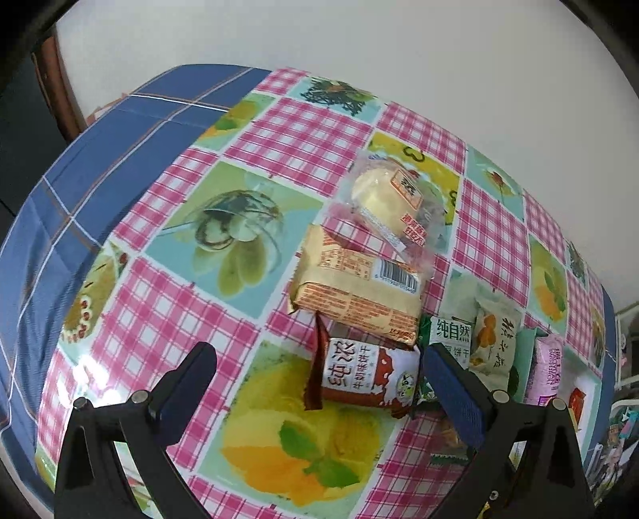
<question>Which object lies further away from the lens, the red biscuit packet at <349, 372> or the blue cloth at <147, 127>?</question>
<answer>The blue cloth is the farther one.</answer>
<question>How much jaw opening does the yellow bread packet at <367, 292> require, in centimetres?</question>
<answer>Approximately 5 cm.</answer>
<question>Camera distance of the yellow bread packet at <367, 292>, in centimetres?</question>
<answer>Approximately 15 cm.</answer>
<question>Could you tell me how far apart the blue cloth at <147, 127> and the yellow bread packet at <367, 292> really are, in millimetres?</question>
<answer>Looks like 344 mm.</answer>
